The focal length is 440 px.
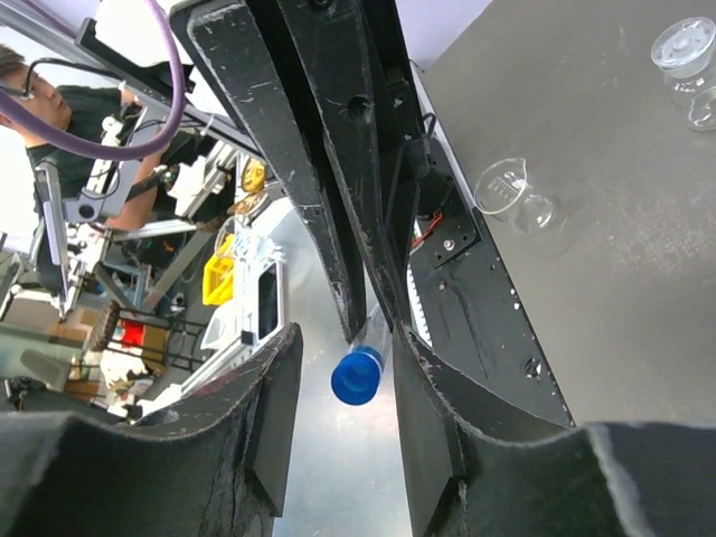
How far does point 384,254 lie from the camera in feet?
0.496

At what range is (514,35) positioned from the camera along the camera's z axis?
0.579 meters

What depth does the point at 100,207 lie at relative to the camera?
2.403ft

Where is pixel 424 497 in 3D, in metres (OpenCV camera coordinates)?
(0.013, 0.044, 0.084)

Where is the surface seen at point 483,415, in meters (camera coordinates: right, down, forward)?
(0.022, 0.025, 0.075)

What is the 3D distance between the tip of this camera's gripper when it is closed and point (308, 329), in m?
0.583

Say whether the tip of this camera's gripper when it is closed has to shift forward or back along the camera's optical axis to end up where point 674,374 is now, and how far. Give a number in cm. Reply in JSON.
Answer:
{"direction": "forward", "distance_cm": 17.9}

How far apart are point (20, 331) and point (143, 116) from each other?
4.255 m

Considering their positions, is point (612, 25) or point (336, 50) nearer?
point (336, 50)

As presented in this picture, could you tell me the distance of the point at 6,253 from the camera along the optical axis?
265.6cm

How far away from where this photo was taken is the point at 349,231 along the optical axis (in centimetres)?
15.8

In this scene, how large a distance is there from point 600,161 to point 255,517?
18.20 inches

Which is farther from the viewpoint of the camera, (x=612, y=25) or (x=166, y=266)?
(x=166, y=266)

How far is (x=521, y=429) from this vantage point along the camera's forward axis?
6.6 cm

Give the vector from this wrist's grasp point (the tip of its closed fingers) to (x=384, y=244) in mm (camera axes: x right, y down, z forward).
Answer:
(13, -30, 3)

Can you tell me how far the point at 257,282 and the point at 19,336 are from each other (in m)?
4.136

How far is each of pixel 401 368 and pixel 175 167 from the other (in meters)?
1.448

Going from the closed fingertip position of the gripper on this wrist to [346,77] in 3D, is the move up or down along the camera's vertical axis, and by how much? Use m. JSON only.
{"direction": "up", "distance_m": 0.080}

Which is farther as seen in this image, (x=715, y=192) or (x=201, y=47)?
(x=715, y=192)

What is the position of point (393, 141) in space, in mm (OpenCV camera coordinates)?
(14, -52, 175)

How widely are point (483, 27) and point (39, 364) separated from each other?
457.9 centimetres

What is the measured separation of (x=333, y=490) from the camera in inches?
22.05

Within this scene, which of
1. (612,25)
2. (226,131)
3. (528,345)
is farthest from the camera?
(226,131)

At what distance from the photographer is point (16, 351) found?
382.6 centimetres

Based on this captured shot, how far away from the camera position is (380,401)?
1.799 ft

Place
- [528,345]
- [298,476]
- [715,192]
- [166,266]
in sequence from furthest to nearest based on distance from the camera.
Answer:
[166,266] > [298,476] > [528,345] > [715,192]

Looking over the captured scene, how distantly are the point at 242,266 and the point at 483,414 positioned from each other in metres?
0.933
